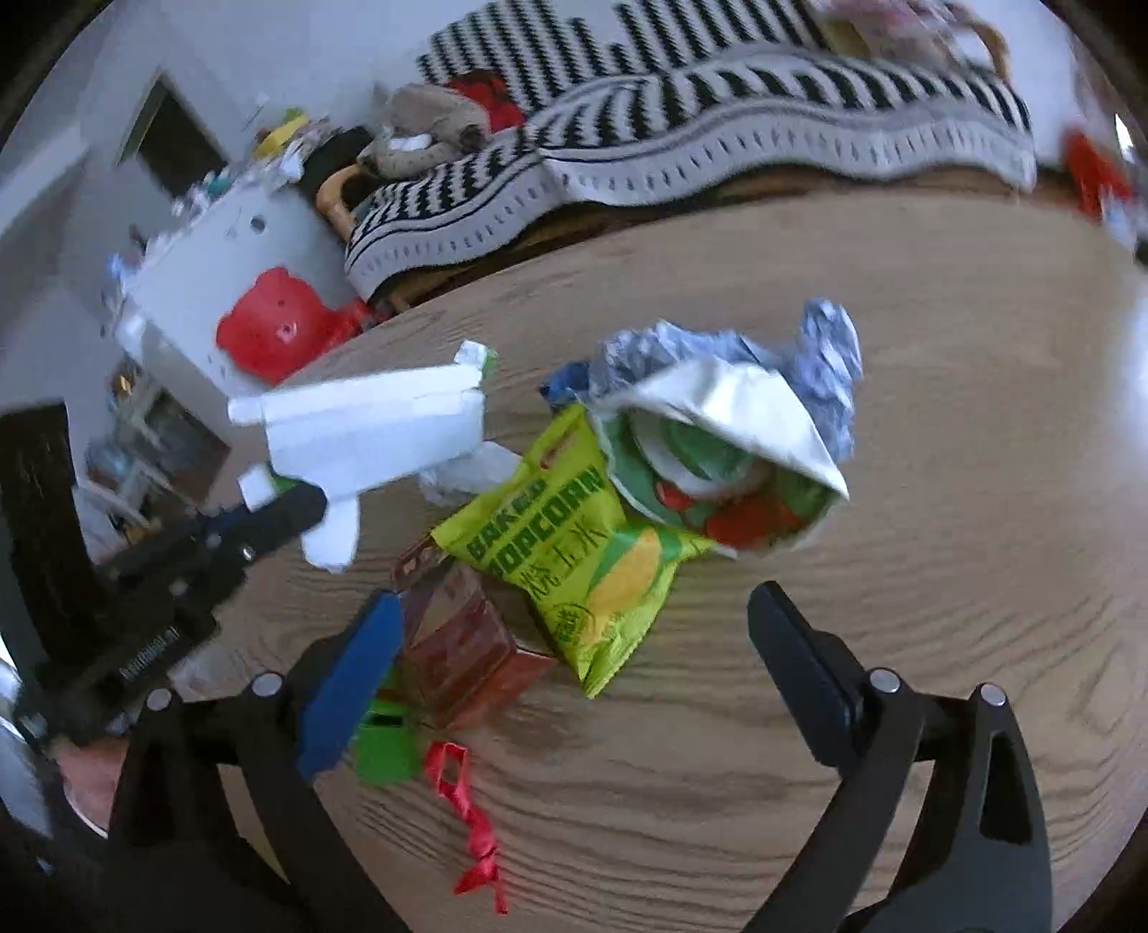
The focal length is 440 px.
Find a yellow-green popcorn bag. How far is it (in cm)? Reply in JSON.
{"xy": [575, 546], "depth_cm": 14.5}
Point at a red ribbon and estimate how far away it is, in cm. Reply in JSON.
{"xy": [467, 812], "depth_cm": 14.0}
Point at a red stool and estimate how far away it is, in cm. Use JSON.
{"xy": [280, 331], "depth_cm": 103.1}
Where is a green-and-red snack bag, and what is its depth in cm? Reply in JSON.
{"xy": [725, 460], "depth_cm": 14.5}
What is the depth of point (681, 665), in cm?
15.3
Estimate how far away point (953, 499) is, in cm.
13.4
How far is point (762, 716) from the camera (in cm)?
12.9
